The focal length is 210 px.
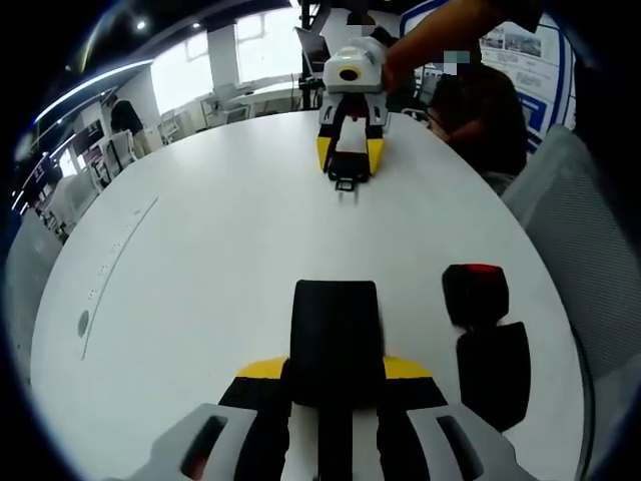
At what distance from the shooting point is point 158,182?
31.4 centimetres

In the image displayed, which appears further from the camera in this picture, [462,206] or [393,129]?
[393,129]

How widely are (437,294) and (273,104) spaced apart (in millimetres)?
2842

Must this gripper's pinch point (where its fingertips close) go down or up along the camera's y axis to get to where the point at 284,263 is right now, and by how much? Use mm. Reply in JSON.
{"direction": "up", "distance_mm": 52}

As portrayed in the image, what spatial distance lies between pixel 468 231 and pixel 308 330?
0.642 ft

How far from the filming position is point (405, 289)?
6.09 inches

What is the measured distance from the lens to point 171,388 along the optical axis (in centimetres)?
10.2

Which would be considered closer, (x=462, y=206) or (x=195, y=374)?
(x=195, y=374)

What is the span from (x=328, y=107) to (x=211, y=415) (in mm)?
329

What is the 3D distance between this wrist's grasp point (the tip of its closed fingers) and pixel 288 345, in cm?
3.4

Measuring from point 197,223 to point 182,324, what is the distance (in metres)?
0.126

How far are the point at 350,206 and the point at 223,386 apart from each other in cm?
20.0

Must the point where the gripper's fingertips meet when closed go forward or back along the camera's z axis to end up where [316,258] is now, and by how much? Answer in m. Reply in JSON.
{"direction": "forward", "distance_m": 0.061}

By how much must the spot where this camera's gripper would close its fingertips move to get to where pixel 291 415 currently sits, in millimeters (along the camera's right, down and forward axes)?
(-26, 38, -15)

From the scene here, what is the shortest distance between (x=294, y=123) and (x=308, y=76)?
1.135ft

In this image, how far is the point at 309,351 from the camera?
9.5 cm

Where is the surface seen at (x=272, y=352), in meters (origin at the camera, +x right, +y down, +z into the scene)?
(-0.037, 0.064, 0.127)

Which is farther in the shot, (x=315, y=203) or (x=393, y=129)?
(x=393, y=129)

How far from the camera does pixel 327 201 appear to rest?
225 mm

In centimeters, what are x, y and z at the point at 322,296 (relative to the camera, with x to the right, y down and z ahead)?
(-0.4, 2.1, 11.1)

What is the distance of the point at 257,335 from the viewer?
13.5cm

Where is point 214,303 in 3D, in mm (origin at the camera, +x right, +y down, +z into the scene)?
(-92, 38, 150)

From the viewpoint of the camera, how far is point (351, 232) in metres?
0.194

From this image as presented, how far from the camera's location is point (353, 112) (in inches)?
10.90

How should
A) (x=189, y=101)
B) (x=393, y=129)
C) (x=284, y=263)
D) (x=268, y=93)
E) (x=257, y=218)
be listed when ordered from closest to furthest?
(x=284, y=263), (x=257, y=218), (x=393, y=129), (x=268, y=93), (x=189, y=101)

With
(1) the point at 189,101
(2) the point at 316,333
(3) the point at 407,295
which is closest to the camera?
(2) the point at 316,333

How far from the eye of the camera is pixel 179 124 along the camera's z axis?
2.848 metres
